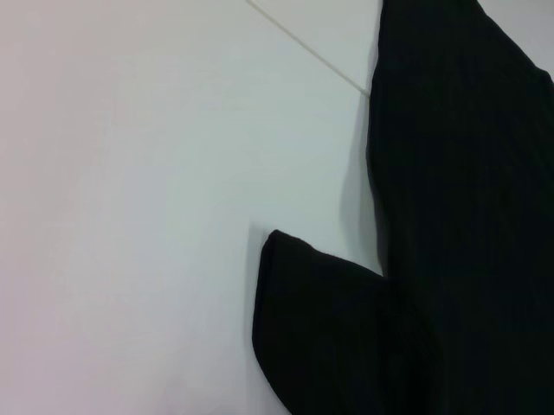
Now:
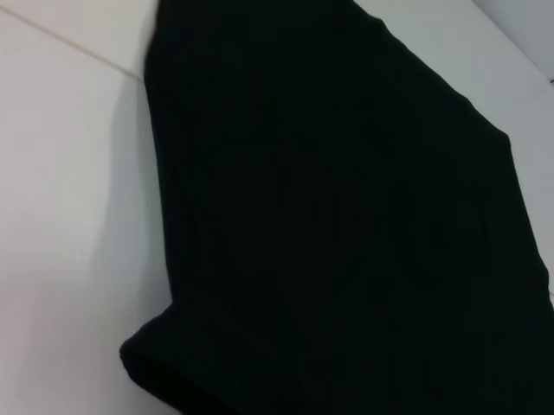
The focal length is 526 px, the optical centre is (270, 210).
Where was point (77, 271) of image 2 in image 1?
[335, 245]
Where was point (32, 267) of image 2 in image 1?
[305, 235]
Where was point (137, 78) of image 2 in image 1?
[366, 95]
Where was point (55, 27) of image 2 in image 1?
[311, 44]
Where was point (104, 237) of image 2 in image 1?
[351, 222]
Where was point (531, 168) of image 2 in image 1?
out of view
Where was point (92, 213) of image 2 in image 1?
[342, 200]
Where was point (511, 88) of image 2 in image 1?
out of view
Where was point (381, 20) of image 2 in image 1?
[548, 72]
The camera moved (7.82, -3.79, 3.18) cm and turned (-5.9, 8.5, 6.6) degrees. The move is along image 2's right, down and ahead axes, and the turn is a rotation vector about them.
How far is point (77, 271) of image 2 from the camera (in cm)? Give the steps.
In image 1: (335, 245)
Lens distortion: small
With the camera's turn undone = (335, 245) rotated by (5.9, -8.5, -6.6) degrees = (257, 188)
Shift in x = 257 - 77 = 180 px
Pixels from centre = 257 - 270 = -13 px
Depth = (focal length * move right - pixels from centre * move ahead) / shift = (526 * 7.82 - (-13) * 3.18) / 180 = (4113.32 - (-41.34)) / 180 = 4154.66 / 180 = 23.1 cm
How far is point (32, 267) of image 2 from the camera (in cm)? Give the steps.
In image 1: (305, 235)
Lens distortion: small
With the camera's turn undone = (305, 235) rotated by (5.9, -8.5, -6.6) degrees = (226, 181)
Shift in x = 226 - 32 = 194 px
Pixels from centre = 226 - 270 = -44 px
Depth = (focal length * move right - pixels from centre * move ahead) / shift = (526 * 7.82 - (-44) * 3.18) / 194 = (4113.32 - (-139.92)) / 194 = 4253.24 / 194 = 21.9 cm
